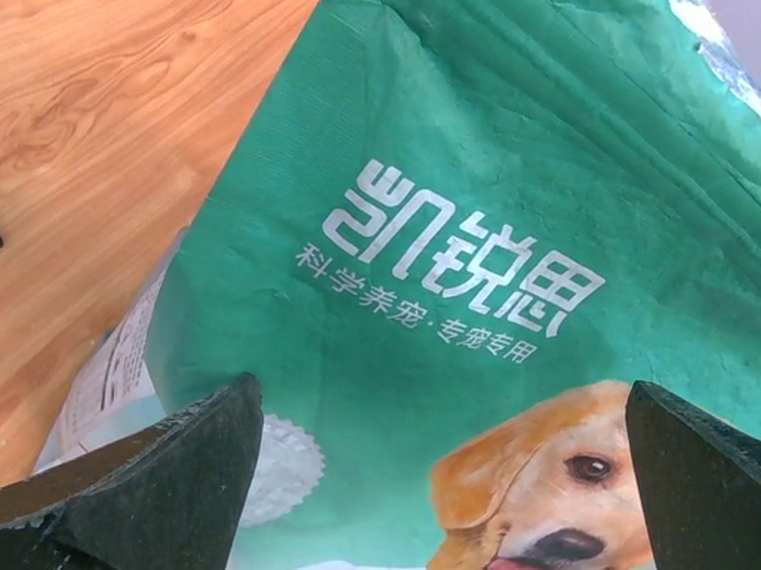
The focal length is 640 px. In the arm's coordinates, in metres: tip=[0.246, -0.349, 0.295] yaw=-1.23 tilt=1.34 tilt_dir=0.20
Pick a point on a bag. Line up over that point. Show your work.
Bag: at (523, 221)
Where the gripper would land: (431, 397)
Offset right in the picture ≈ -0.008 m, after correcting for the viewing angle (in raw pixels, the point is right of the landing spot)
Offset up in the picture ≈ 0.021 m
Picture right, in the arm's axes = (cos(yaw), sin(yaw)) = (cos(-1.23), sin(-1.23)) = (0.334, -0.942)
Picture up, in the arm's axes = (-sin(yaw), cos(yaw)) = (0.942, 0.334)
Move = offset right * picture right + offset up * picture up = -0.008 * (0.334, -0.942) + 0.021 * (0.942, 0.334) = (0.017, 0.015) m
Goal = tip + move = (0.246, -0.349) + (0.017, 0.015) = (0.263, -0.334) m
Distance to move = sqrt(0.017^2 + 0.015^2) = 0.023 m
Lined up before the move (within 0.02 m)? 0.023 >= 0.02, so no
